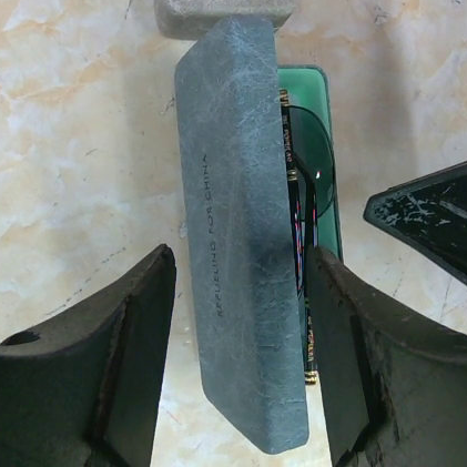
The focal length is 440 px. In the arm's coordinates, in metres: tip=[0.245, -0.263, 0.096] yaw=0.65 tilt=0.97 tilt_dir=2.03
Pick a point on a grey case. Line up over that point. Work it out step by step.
Grey case: at (246, 308)
Going straight down, the gripper lands at: (241, 257)
Error right in the image: about 0.002 m
Error up in the image: about -0.018 m
Image right, in the arm's axes = (cos(yaw), sin(yaw)) = (cos(0.65), sin(0.65)) = (0.796, 0.605)
Image up, in the arm's axes = (-sin(yaw), cos(yaw)) = (-0.605, 0.796)
Move = error right * image right + error up * image up = 0.002 * (0.796, 0.605) + (-0.018) * (-0.605, 0.796) = (0.012, -0.013) m
Target = tip + move = (0.245, -0.263) + (0.012, -0.013) = (0.257, -0.276) m
Length of the move = sqrt(0.012^2 + (-0.013)^2) = 0.018 m
Lined up before the move (within 0.02 m)? 0.018 < 0.02, so yes
